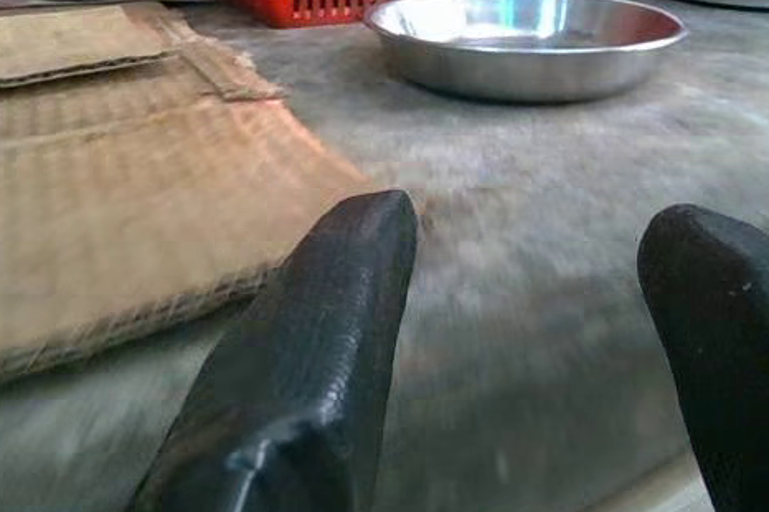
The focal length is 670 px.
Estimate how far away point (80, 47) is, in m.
0.35
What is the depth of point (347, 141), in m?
0.26
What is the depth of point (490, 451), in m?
0.16
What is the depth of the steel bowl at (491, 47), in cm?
30.5
